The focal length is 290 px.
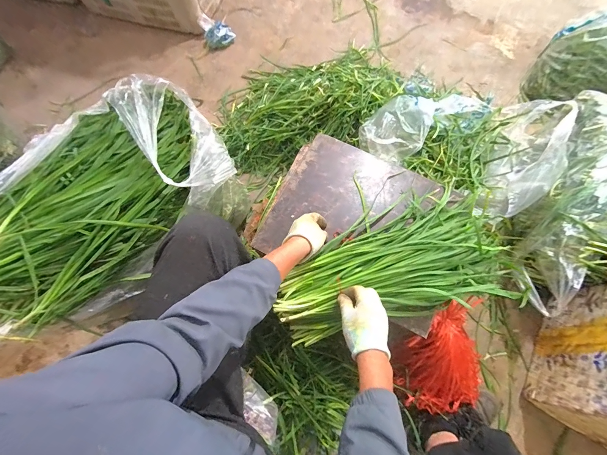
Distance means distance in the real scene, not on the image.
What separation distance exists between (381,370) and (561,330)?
680 mm

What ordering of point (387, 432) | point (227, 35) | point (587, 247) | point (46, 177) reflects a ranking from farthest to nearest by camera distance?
point (227, 35), point (587, 247), point (46, 177), point (387, 432)

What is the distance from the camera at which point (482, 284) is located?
0.616 m

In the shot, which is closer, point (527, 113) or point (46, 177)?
point (46, 177)

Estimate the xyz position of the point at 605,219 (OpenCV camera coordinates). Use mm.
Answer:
(699, -18, 664)

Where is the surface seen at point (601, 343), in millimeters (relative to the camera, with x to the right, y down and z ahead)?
(675, 263, 649)

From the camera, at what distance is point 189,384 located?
35.4 cm

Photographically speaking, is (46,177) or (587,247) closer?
(46,177)

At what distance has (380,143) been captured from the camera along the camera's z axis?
0.876 m

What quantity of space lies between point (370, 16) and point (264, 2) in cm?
55.4

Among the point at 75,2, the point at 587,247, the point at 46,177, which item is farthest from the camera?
the point at 75,2

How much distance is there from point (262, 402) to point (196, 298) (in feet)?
1.255

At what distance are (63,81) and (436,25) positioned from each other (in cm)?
169.7

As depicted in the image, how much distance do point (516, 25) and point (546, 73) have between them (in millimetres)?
392

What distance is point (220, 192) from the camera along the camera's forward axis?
0.657 metres

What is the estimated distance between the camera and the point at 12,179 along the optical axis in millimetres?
568

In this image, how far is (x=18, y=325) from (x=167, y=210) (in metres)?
0.319

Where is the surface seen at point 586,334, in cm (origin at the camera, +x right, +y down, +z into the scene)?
(69.2, 26.3, 70.1)

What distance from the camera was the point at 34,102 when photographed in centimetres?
125.3

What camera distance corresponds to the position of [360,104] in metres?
0.943

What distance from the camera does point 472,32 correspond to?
51.74 inches

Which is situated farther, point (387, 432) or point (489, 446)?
point (489, 446)

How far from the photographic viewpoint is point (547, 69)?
110.6 centimetres
